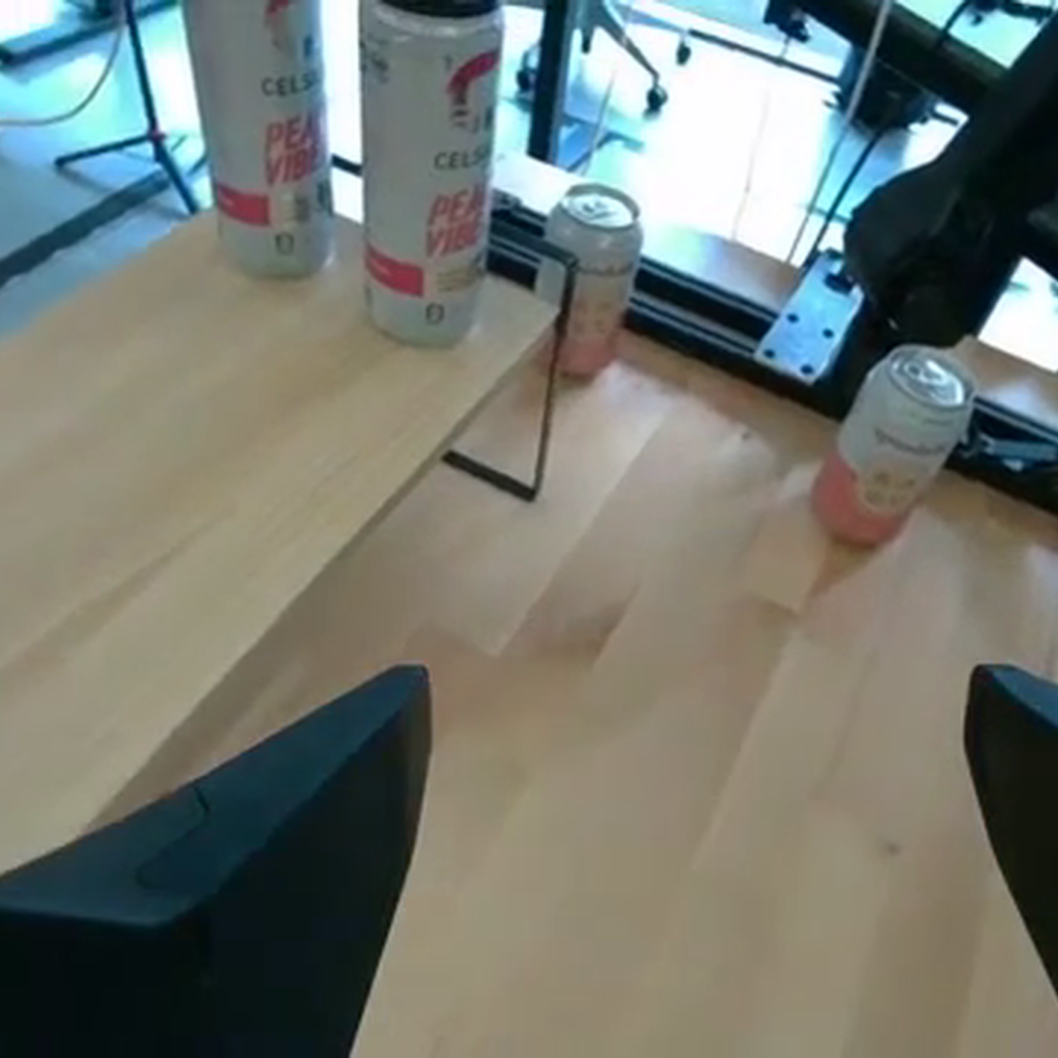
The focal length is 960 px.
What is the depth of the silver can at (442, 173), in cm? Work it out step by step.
Real size ≈ 5.1 cm
Edges: (365, 173), (489, 173)
Size in pixels = 489 - 365 = 124 px
Depth = focal length · real size / size in pixels = 960 · 5.1 / 124 = 39.5 cm
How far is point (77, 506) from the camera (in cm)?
36.6
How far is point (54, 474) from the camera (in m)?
0.375
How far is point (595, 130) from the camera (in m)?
2.679
